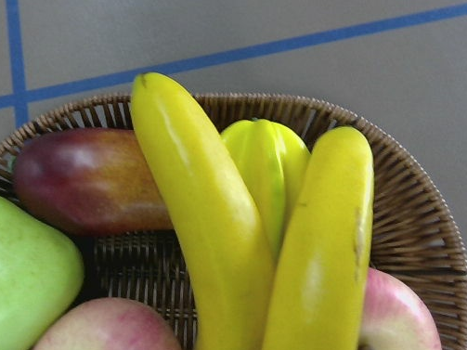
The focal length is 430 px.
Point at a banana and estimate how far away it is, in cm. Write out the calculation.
Position in the image: (214, 212)
Endpoints: (172, 221), (253, 199)
Apparent span = √((253 - 172)² + (221 - 199)²) = 84 px
Physical span ≈ 4.1 cm
Distance = focal length × physical span / apparent span = 430 × 4.1 / 84 = 21.0 cm
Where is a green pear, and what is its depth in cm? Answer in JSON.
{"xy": [13, 271], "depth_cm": 22.1}
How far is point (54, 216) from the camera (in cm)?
24.3
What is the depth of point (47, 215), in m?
0.243
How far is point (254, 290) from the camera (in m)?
0.195
